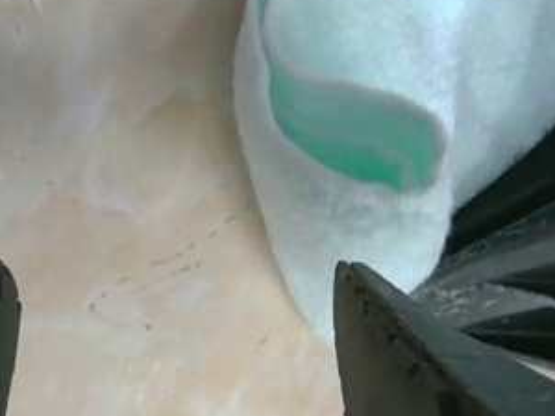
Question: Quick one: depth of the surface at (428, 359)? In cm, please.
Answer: I'd say 10.1 cm.

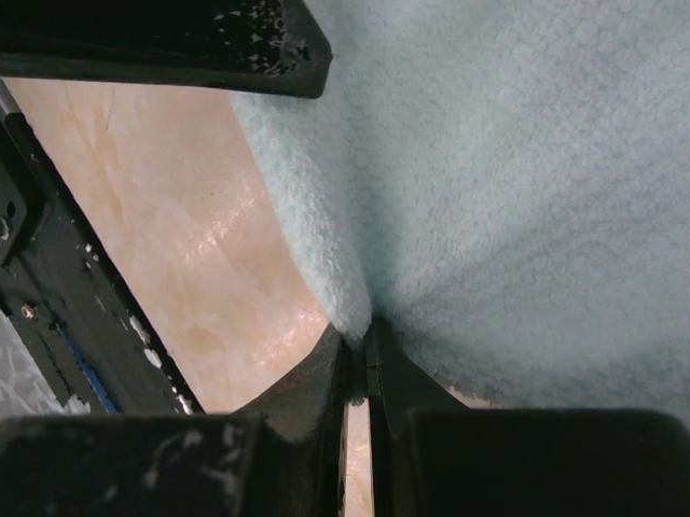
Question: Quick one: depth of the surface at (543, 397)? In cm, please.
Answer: I'd say 12.3 cm.

